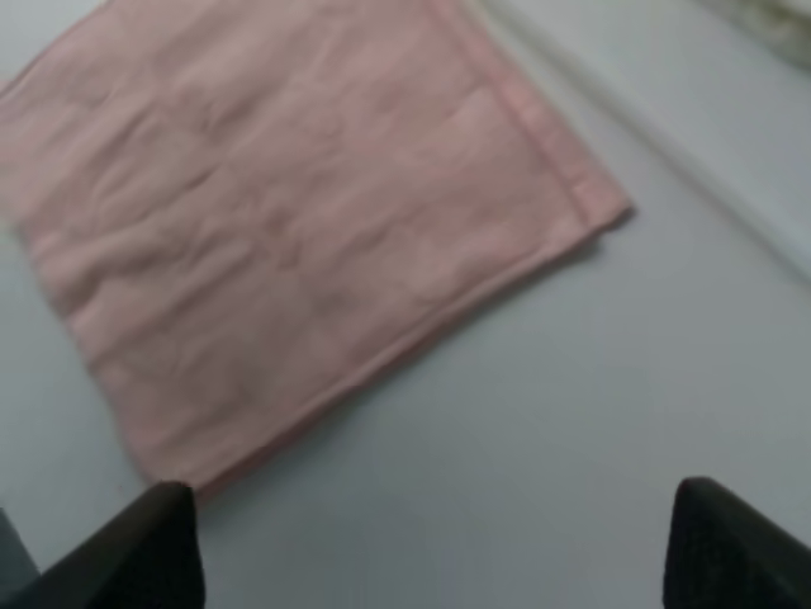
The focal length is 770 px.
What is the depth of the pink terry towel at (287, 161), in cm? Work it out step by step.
Physical size ≈ 23.2 cm
Edges: (61, 316), (480, 30)
Size in the image = √((480 − 61)² + (316 − 30)²) = 507 px
Depth = focal length × physical size / size in the image = 770 × 23.2 / 507 = 35.2 cm
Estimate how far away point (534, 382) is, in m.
0.299
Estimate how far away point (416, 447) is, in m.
0.312
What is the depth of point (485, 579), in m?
0.296
